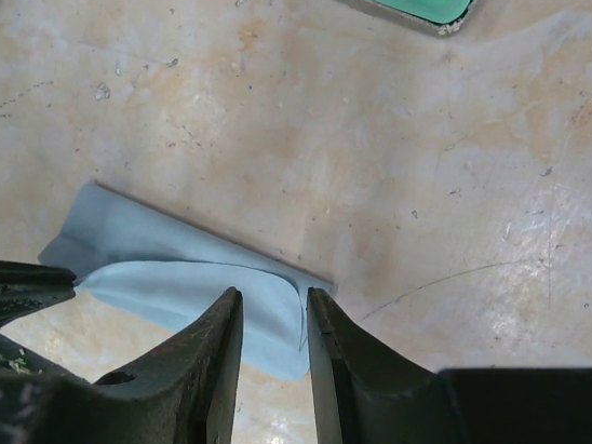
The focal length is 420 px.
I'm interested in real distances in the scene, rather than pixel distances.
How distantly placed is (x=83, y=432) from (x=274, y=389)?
184 millimetres

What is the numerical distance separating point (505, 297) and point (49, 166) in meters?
0.236

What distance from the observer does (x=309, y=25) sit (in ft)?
0.586

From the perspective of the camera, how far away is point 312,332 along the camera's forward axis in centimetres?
12.5

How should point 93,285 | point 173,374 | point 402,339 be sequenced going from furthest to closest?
1. point 93,285
2. point 402,339
3. point 173,374

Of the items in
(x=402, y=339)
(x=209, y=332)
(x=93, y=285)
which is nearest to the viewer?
(x=209, y=332)

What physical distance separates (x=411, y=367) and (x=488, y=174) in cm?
11.2

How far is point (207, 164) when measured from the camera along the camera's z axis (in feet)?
0.660

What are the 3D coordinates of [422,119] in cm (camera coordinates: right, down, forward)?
(5.0, -4.1, 17.1)

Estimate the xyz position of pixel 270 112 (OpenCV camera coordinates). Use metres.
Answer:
(-0.011, -0.048, 0.189)

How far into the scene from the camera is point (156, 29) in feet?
0.654

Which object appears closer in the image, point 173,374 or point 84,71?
point 173,374

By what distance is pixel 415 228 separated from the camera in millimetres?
177

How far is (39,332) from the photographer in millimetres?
251

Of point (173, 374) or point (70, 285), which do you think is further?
point (70, 285)

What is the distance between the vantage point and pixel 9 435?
0.097 ft

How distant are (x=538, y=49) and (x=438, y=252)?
0.083 meters

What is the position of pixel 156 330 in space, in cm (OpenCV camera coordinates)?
(-7.5, 5.8, 22.4)

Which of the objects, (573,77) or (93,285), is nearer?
(573,77)

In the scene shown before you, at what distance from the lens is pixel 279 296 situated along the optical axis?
0.644 feet

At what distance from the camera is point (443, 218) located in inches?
6.82

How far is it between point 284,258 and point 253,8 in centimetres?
11.1

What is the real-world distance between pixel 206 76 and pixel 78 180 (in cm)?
9.3
